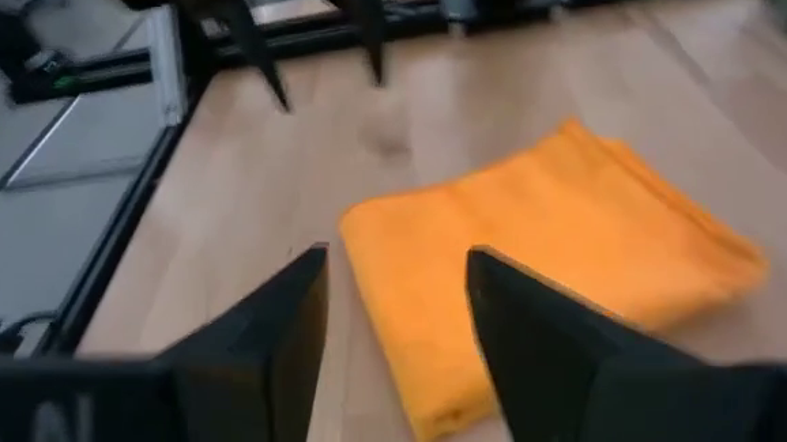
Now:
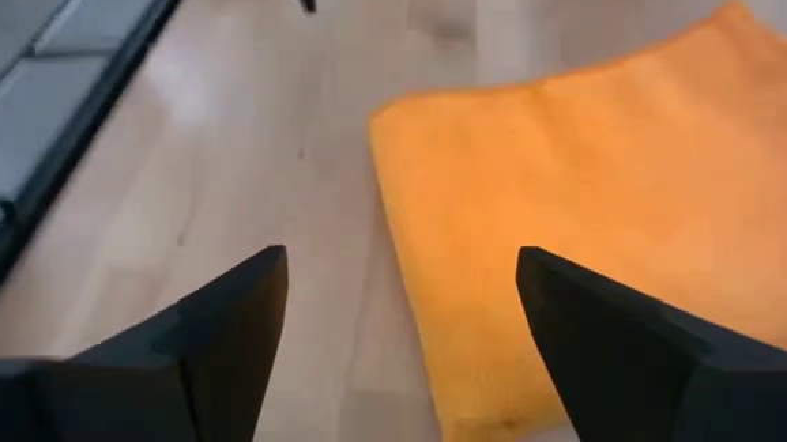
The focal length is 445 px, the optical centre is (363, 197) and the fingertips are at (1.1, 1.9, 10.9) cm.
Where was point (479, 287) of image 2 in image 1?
[428, 324]
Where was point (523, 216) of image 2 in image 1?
[453, 276]
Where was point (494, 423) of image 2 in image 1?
[446, 415]
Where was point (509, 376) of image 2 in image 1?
[455, 379]
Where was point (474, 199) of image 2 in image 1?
[418, 267]
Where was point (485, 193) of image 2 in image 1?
[425, 262]
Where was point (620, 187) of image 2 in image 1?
[515, 247]
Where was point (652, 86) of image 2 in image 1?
[529, 177]
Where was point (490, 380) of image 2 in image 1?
[442, 385]
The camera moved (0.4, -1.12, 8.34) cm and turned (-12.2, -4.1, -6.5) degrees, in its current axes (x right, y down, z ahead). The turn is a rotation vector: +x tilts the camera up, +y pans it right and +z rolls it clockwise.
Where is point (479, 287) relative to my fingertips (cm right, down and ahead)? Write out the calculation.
Same point in image 1: (428, 324)
Lens distortion: small
Without the rotation = (428, 324) rotated by (12.2, 4.1, 6.5) degrees = (449, 235)
Parallax in y = 235 - 287 = -52 px
Pixels from centre = 235 - 197 = 38 px
Depth = (focal length × move down - pixels from centre × move ahead) / parallax = (445 × (-1.12) - 38 × 8.34) / (-52) = (-498.4 - 316.92) / (-52) = -815.32 / (-52) = 15.7 cm
Right of the camera = (x - centre x) × depth / focal length = (479 - 363) × 15.7 / 445 = 4.1 cm
Down from the camera = (y - centre y) × depth / focal length = (287 - 197) × 15.7 / 445 = 3.2 cm
Offset = (right, down, depth) - fingertips = (4.1, 3.2, 15.7) - (1.1, 1.9, 10.9) = (3.0, 1.3, 4.8) cm
Between the fingers? no
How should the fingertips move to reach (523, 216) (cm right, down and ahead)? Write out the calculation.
Same point in image 1: (453, 276)
Lens distortion: small
Without the rotation = (453, 276) rotated by (12.2, 4.1, 6.5) degrees = (481, 193)
Parallax in x = 481 - 523 = -42 px
Pixels from centre = 481 - 363 = 118 px
Depth = (focal length × move right - pixels from centre × move ahead) / parallax = (445 × 0.4 - 118 × 8.34) / (-42) = (178 - 984.12) / (-42) = -806.12 / (-42) = 19.2 cm
Right of the camera = (x - centre x) × depth / focal length = (523 - 363) × 19.2 / 445 = 6.9 cm
Down from the camera = (y - centre y) × depth / focal length = (216 - 197) × 19.2 / 445 = 0.8 cm
Offset = (right, down, depth) - fingertips = (6.9, 0.8, 19.2) - (1.1, 1.9, 10.9) = (5.8, -1.1, 8.3) cm
Between the fingers? no
